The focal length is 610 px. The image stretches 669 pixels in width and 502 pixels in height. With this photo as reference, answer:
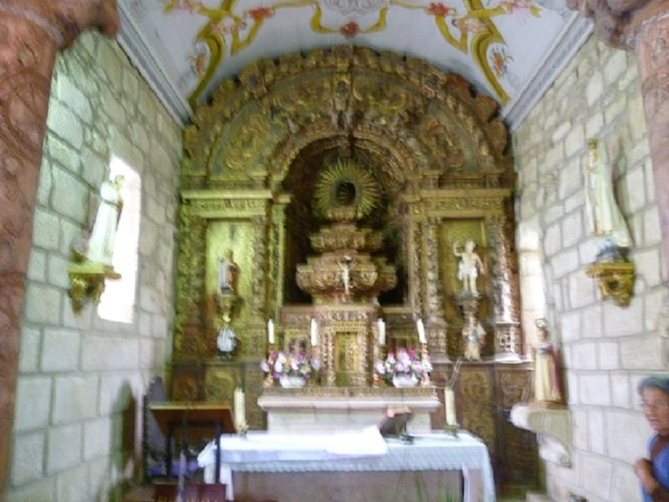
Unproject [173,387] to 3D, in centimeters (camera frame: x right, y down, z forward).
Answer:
(-202, 171, 763)

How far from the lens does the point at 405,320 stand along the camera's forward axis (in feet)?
26.3

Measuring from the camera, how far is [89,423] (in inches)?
206

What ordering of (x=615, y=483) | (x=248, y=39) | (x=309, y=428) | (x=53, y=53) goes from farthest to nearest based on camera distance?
(x=248, y=39) → (x=309, y=428) → (x=615, y=483) → (x=53, y=53)

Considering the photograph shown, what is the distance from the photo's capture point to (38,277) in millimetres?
4449

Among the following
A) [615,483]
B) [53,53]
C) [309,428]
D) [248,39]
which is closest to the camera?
[53,53]

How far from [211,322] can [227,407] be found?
10.1 ft

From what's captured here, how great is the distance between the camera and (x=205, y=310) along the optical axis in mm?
7969

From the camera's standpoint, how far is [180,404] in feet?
17.1

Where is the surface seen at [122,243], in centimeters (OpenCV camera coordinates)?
(-226, -8, 649)

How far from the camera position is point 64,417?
4.79 meters

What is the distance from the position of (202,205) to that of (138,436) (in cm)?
318

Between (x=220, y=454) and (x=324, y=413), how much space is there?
208 cm

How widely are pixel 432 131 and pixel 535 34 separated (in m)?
2.05

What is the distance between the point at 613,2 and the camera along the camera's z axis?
4.01m

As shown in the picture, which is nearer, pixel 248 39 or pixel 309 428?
pixel 309 428

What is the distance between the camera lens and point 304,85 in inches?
341

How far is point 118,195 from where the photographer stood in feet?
17.7

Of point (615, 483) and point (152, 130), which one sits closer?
point (615, 483)

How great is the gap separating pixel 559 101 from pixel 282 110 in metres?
3.73

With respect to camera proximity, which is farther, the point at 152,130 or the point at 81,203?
the point at 152,130

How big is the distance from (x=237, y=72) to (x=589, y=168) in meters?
5.28

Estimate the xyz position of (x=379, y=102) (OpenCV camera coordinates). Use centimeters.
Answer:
(63, -209, 856)
